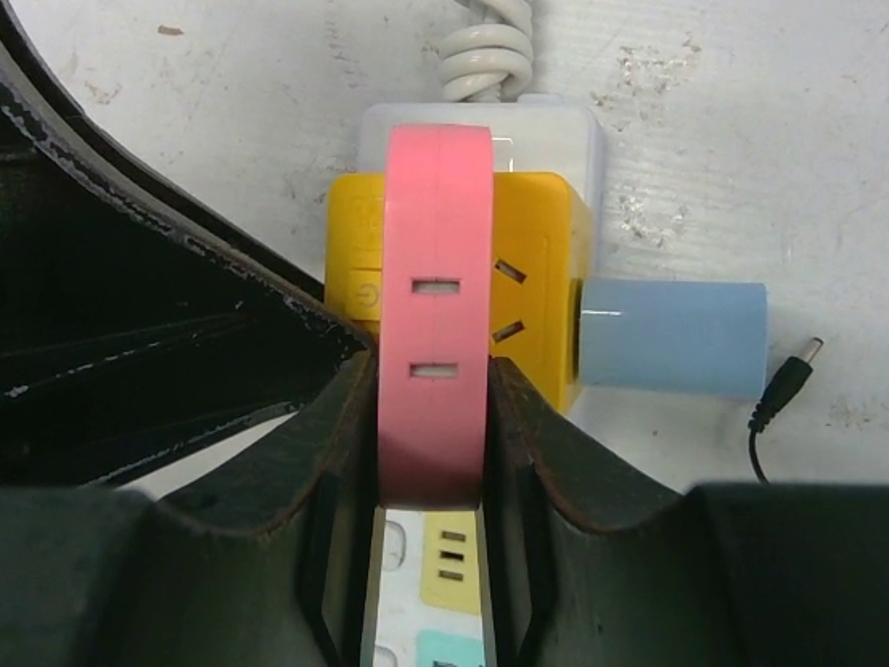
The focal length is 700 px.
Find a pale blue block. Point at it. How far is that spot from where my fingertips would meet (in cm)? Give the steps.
Where the fingertips would meet: at (429, 366), depth: about 14.9 cm
Pale blue block: at (672, 333), depth: about 15.9 cm
Forward = object depth - fingertip depth = 15.9 - 14.9 = 1.0 cm
Right of the fingertips: about 5.5 cm
Down from the fingertips: about -0.6 cm
Total distance = sqrt(forward^2 + right^2 + down^2) = sqrt(1.0^2 + 5.5^2 + (-0.6)^2) = 5.6 cm
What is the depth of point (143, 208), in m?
0.12
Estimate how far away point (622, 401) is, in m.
0.24
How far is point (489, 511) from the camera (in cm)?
11.8
